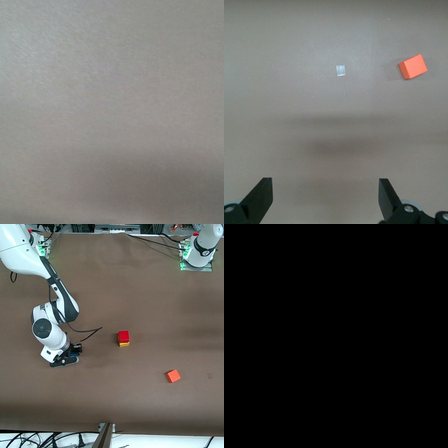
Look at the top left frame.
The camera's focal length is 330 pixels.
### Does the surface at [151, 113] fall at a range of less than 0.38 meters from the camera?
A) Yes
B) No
A

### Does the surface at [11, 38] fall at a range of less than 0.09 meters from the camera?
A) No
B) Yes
A

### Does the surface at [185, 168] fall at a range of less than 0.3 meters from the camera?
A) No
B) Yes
B

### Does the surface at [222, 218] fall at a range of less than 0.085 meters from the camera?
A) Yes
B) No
B

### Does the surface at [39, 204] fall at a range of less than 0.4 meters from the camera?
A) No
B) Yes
B

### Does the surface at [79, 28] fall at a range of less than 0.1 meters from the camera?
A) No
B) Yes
A

